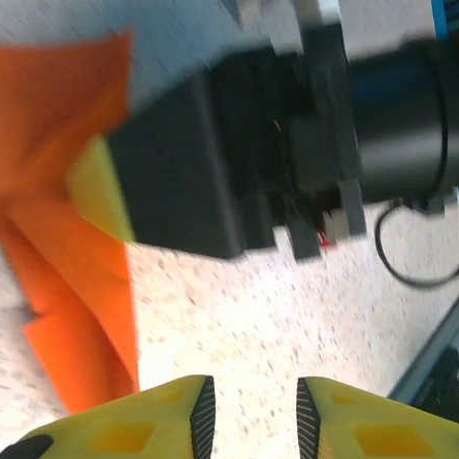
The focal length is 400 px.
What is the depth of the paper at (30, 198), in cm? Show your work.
Physical span ≈ 11.8 cm
Edges: (25, 47), (37, 357)
Span in pixels = √((37 - 25)² + (357 - 47)²) = 310 px
Distance from the camera = focal length × physical span / span in pixels = 400 × 11.8 / 310 = 15.2 cm
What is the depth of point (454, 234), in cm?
52.6
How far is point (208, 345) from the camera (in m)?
0.21
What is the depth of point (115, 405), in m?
0.07
